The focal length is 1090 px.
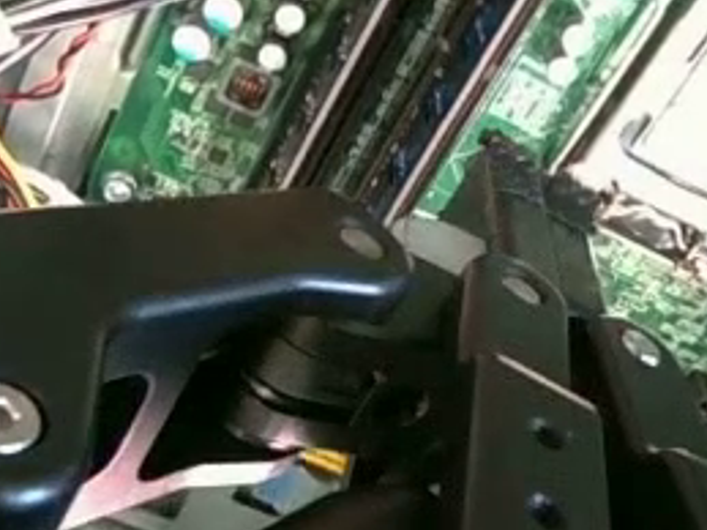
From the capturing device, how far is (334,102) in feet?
0.748

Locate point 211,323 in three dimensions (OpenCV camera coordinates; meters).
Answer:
(-0.012, 0.005, 0.097)

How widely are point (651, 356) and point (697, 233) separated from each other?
5.35 inches

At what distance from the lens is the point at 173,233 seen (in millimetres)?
101

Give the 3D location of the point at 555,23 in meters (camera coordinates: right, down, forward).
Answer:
(0.043, -0.051, 0.228)

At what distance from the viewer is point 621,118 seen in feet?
0.766

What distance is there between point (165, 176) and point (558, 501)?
7.17 inches

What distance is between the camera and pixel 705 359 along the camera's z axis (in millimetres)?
274

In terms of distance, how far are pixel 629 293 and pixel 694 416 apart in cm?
15.3

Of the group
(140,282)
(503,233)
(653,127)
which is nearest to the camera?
(140,282)

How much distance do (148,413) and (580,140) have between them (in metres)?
0.161

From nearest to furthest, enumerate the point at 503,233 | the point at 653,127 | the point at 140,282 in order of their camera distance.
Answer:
1. the point at 140,282
2. the point at 503,233
3. the point at 653,127

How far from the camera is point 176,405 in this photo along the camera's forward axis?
110 mm

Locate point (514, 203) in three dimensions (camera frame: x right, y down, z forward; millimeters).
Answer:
(22, -8, 148)

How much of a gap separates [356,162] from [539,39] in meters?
0.048

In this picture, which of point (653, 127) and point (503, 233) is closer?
point (503, 233)

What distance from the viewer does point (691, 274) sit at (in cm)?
25.6

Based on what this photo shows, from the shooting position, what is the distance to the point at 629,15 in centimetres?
22.6

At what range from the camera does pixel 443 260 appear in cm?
12.8

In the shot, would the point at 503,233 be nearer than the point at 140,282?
No

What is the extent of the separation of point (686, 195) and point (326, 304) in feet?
0.517

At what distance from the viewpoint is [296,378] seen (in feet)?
0.357
